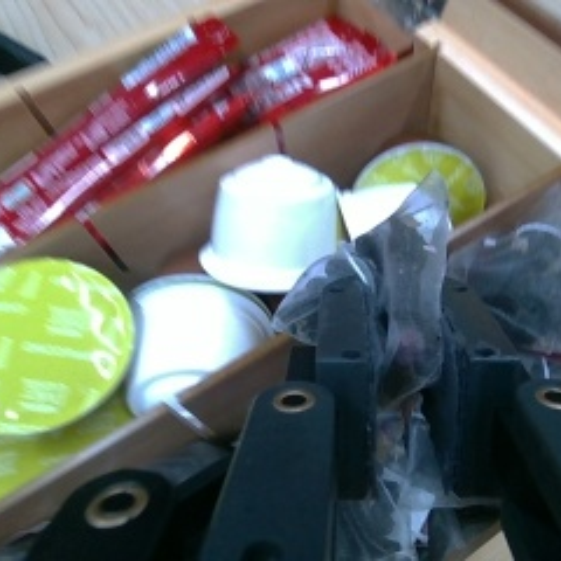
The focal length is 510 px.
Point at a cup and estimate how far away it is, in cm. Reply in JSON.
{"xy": [272, 234], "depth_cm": 15.5}
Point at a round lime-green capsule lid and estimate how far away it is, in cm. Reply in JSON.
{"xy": [24, 344], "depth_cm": 14.0}
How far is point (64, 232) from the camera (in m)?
0.157
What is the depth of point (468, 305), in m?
0.093
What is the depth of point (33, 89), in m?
0.185
